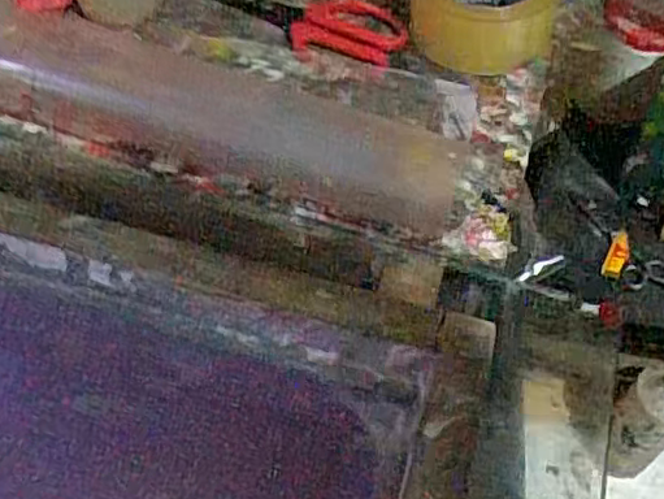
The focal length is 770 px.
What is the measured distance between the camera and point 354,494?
41.0 centimetres

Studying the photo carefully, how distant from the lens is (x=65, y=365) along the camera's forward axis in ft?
1.423

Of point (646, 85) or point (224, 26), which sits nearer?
point (224, 26)

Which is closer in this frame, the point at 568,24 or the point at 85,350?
the point at 85,350

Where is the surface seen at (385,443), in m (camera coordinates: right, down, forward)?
(0.029, 0.107, 0.422)

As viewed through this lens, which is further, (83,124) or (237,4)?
(237,4)

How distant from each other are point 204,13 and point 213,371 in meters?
0.349

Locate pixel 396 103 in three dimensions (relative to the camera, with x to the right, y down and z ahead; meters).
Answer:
(0.047, -0.105, 0.558)

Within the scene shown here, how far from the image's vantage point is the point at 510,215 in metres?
0.523

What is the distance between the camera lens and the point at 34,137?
551 mm

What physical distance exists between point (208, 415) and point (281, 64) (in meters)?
0.288

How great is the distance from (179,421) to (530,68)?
39.0 cm

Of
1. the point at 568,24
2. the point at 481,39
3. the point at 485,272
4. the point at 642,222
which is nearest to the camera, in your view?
the point at 485,272

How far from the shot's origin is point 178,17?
2.165 feet

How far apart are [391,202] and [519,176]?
9.9cm

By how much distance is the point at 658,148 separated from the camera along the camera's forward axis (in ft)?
2.757

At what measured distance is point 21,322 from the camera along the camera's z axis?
443mm

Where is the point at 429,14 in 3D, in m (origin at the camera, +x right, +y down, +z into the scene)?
(0.077, -0.185, 0.609)

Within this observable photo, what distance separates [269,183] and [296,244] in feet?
0.150

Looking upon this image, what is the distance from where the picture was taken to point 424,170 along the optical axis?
53.3 centimetres

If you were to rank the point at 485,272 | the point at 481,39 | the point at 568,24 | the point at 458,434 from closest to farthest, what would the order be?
the point at 458,434 < the point at 485,272 < the point at 481,39 < the point at 568,24

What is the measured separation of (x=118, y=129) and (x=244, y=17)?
17.5 cm

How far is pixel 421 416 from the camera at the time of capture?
0.424m
